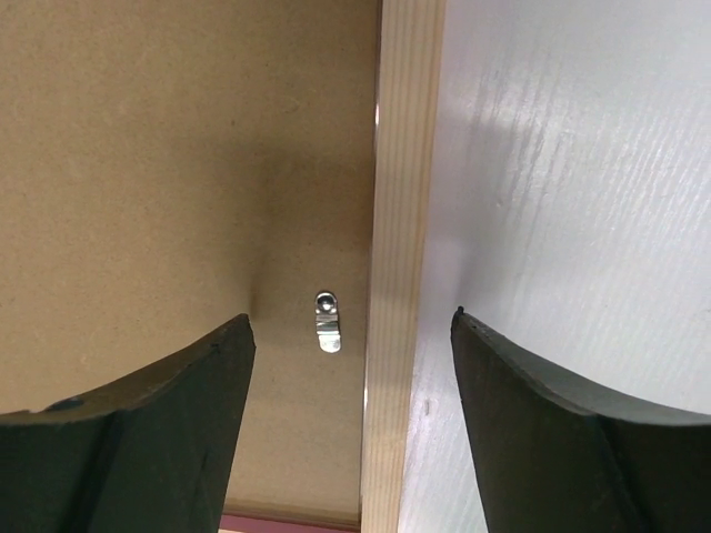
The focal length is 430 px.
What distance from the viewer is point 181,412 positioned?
9.0 centimetres

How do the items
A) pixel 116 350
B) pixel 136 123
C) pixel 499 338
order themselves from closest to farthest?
pixel 499 338
pixel 136 123
pixel 116 350

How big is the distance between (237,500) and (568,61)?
22.0cm

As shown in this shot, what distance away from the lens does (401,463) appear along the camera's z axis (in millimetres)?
178

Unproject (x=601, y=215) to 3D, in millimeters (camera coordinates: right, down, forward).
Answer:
(79, -21, 137)

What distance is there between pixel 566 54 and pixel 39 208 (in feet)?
0.584

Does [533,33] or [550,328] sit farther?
[550,328]

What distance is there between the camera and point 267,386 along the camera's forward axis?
17.7 centimetres

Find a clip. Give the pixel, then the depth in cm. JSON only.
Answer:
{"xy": [328, 322], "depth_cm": 16.0}

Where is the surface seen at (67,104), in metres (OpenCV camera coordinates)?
(-0.091, -0.057, 0.138)

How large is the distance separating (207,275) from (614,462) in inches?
5.35

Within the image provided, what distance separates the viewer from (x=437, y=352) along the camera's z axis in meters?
0.165

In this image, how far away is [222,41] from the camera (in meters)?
0.126

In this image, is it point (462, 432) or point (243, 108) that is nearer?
point (243, 108)

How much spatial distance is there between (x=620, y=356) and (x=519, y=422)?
92 millimetres

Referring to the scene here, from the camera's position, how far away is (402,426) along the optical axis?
0.559 ft

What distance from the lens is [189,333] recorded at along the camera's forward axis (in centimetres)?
16.8

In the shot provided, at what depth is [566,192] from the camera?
135 mm
